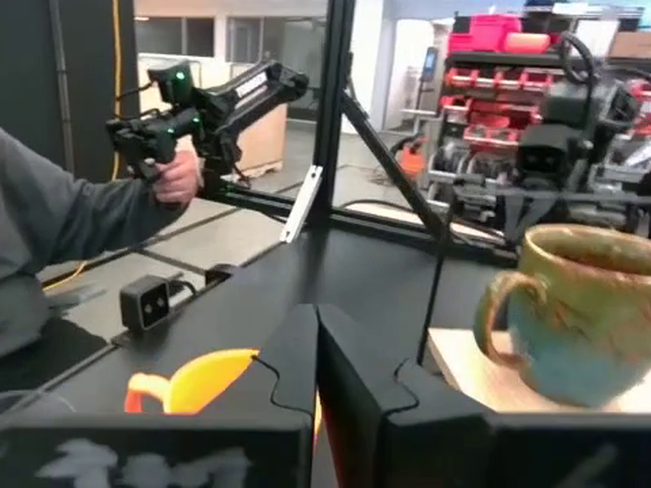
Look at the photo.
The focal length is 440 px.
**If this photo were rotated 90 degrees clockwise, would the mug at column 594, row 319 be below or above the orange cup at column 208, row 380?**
below

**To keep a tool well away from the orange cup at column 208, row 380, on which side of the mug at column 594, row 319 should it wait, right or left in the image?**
right

